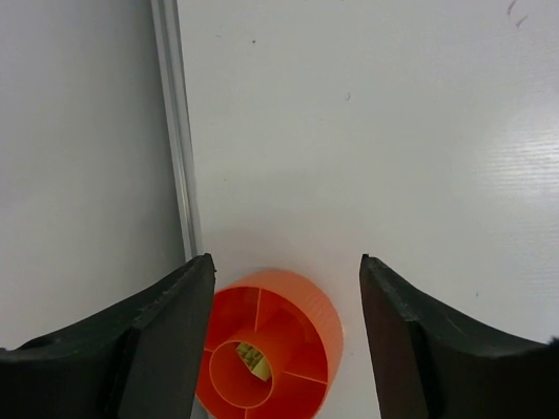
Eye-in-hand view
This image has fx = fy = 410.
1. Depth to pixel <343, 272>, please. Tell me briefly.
441 millimetres or so.
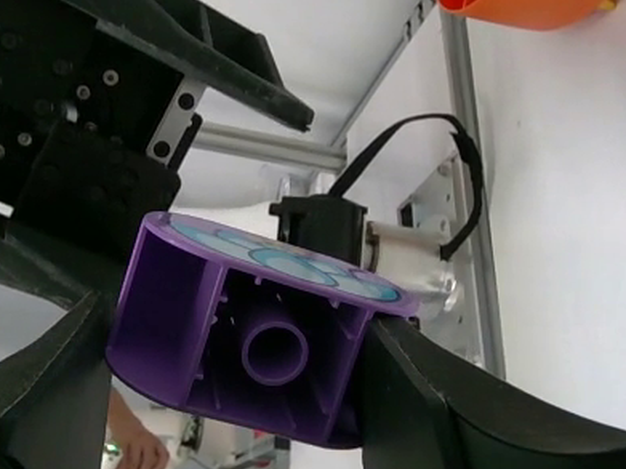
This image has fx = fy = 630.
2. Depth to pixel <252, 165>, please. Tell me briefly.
998 millimetres or so.
